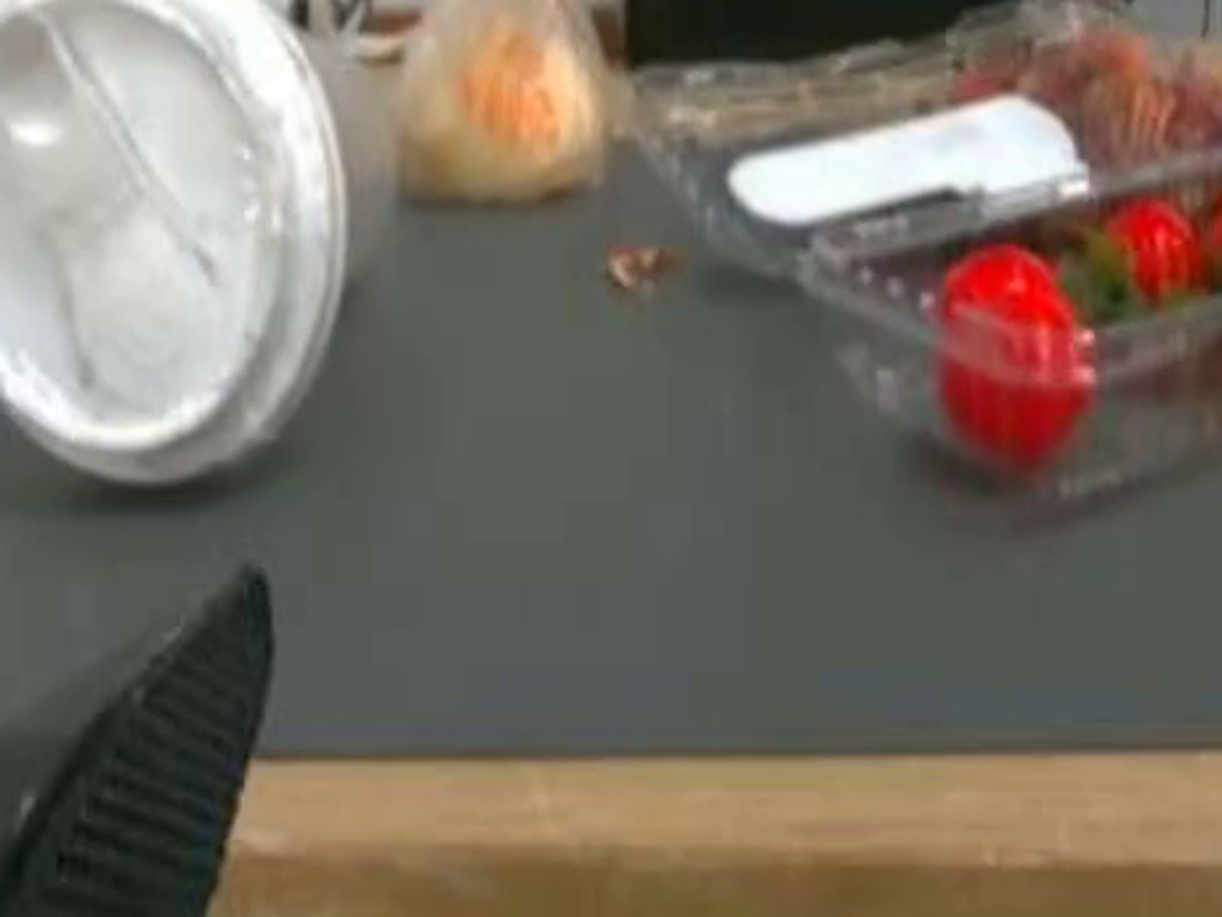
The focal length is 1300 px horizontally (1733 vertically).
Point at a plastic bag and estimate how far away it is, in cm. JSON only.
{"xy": [508, 86], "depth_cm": 47.7}
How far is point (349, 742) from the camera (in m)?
0.218
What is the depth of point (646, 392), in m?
0.339
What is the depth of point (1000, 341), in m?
0.268
